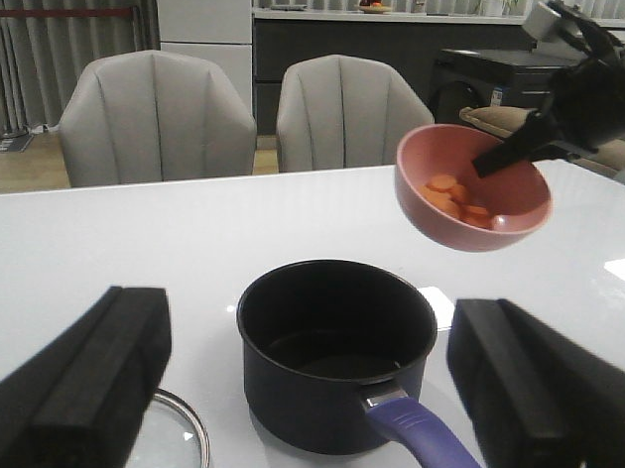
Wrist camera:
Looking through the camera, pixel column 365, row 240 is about 72 cm away.
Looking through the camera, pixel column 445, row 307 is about 58 cm away.
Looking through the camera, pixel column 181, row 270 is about 63 cm away.
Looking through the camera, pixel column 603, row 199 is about 91 cm away.
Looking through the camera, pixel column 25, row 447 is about 7 cm away.
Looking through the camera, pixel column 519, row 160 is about 42 cm away.
